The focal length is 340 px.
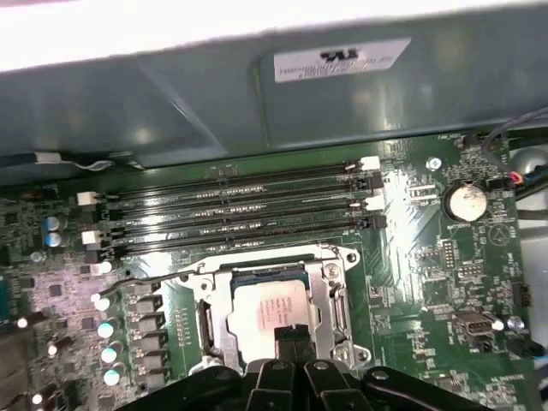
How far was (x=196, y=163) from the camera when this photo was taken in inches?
7.49

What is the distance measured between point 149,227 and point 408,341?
0.522 feet

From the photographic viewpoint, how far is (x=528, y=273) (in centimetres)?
20.3

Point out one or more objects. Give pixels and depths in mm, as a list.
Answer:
- case wall (258, 94): 97 mm
- cpu (267, 310): 183 mm
- coin battery (466, 201): 184 mm
- metal-framed motherboard socket (336, 295): 184 mm

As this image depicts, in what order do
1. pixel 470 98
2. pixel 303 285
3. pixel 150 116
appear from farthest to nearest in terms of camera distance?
pixel 303 285, pixel 470 98, pixel 150 116

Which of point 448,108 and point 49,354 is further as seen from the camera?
point 49,354

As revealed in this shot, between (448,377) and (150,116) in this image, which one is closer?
(150,116)

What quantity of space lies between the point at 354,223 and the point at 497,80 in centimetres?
9.7

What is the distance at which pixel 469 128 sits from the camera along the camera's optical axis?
0.186 metres

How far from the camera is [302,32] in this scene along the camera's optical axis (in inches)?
2.58

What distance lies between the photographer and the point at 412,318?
190 mm

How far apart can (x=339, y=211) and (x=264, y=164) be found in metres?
0.049

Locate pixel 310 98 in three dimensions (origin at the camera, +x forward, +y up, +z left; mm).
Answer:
(107, 35, -12)

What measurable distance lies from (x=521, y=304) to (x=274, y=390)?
0.544 feet

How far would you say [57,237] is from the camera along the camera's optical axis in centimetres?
18.4

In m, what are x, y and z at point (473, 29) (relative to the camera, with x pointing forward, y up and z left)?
(0.073, 0.039, -0.044)

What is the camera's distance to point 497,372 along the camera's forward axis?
0.190 meters

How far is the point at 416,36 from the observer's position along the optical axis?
0.072 metres
